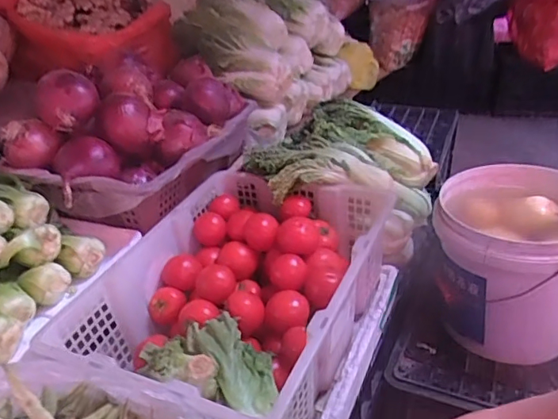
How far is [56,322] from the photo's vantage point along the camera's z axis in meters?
0.68

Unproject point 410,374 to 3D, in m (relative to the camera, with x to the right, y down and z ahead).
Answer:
(0.221, 0.278, 0.857)

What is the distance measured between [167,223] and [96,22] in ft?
2.27

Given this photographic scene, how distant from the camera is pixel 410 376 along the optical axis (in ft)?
2.80

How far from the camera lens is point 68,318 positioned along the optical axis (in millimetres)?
696

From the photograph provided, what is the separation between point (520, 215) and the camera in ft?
2.96

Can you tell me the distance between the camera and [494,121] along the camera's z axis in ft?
8.42

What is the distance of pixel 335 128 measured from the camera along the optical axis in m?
1.01

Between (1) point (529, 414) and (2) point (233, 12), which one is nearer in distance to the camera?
(1) point (529, 414)

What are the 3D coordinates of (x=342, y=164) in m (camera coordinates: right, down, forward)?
(0.111, -0.078, 0.884)

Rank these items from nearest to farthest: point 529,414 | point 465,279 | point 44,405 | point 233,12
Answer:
point 529,414 → point 44,405 → point 465,279 → point 233,12

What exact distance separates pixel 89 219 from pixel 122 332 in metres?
0.24

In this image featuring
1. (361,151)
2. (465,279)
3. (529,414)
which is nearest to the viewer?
(529,414)

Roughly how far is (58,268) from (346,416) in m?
0.46

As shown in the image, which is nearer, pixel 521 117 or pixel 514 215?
pixel 514 215

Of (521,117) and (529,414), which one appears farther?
(521,117)

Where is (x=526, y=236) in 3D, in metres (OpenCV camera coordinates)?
(0.427, 0.046, 0.879)

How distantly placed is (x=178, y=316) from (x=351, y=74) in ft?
3.86

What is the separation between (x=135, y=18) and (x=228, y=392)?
1121 mm

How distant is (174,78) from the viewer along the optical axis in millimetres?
1156

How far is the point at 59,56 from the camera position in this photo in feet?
4.11

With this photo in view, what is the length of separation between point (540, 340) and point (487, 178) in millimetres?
303

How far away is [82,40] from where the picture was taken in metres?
1.19
